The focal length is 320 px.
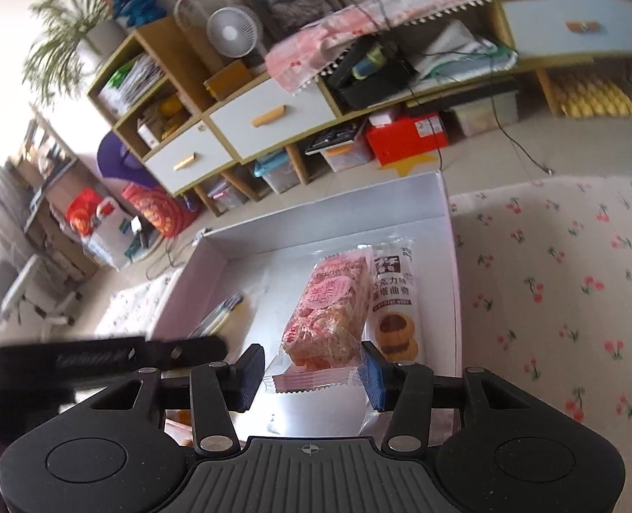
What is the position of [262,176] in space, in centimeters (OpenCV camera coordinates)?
(-18.8, -28.4, 110.2)

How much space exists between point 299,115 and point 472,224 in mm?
767

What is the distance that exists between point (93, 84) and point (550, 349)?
1358 millimetres

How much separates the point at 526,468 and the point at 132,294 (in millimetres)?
532

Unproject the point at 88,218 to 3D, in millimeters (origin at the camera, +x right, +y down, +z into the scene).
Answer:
(-1216, -221, 1398)

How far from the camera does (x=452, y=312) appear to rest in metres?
0.19

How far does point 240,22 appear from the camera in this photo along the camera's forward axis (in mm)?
753

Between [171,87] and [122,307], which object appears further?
[171,87]

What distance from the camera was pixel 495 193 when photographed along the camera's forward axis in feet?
0.76

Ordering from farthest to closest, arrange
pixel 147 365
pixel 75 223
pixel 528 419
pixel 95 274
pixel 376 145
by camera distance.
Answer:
pixel 95 274 > pixel 75 223 > pixel 376 145 > pixel 147 365 > pixel 528 419

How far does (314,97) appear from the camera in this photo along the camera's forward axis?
2.675 ft

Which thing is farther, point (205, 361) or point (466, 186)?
point (466, 186)

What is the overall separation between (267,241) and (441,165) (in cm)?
66.5

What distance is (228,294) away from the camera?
1.009ft

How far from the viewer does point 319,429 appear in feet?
0.57

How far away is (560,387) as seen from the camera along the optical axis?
0.12 meters

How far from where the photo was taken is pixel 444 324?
184mm

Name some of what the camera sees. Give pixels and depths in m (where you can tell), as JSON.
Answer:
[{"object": "cookie packet", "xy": [394, 303], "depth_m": 0.172}, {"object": "box wall", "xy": [451, 251]}]
